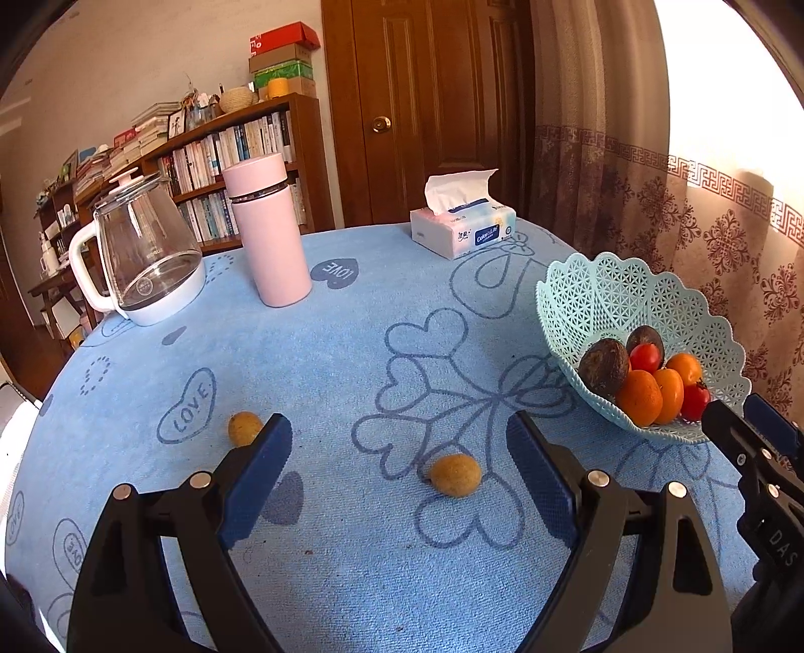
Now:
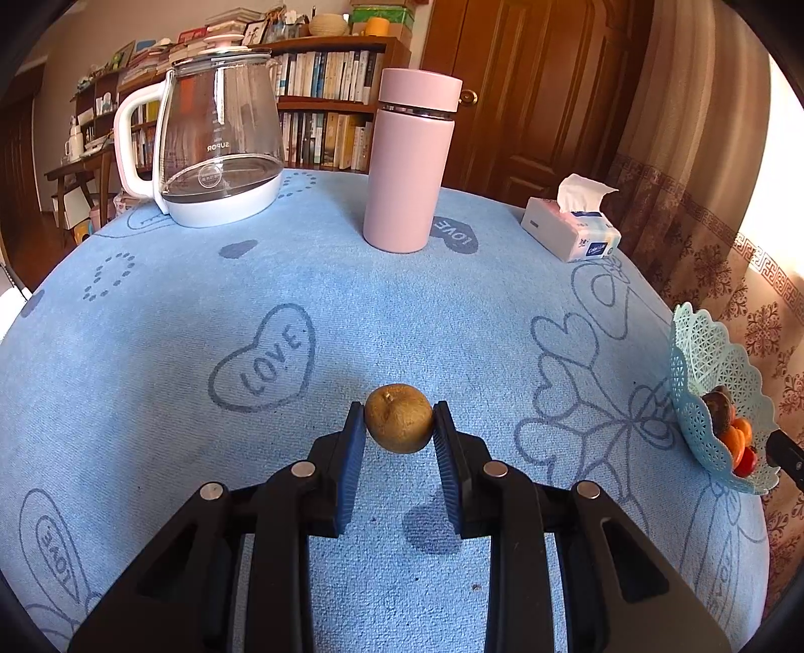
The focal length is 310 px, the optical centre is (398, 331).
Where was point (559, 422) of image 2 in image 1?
[400, 414]
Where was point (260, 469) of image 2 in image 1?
[181, 476]
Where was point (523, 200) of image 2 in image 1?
hidden
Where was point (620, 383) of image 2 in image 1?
[490, 361]
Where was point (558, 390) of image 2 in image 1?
[404, 385]
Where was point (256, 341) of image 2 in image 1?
[182, 398]
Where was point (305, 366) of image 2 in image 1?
[209, 408]
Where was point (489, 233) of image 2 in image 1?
[372, 259]
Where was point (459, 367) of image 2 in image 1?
[312, 386]
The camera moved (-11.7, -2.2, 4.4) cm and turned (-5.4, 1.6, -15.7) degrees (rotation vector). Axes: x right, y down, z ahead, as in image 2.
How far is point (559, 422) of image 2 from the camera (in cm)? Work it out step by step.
In image 1: (400, 414)
Lens distortion: too large to triangulate
Depth ≈ 16.7 cm
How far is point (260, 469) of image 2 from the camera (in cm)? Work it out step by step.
In image 1: (181, 476)
Lens distortion: too large to triangulate
Depth ≈ 12.2 cm
